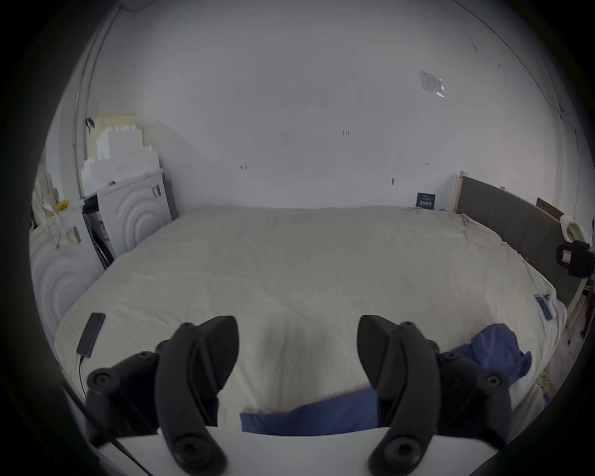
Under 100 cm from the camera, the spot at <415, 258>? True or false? True.
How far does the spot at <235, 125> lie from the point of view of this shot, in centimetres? 91.1 cm.
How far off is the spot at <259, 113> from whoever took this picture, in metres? 0.879 m.
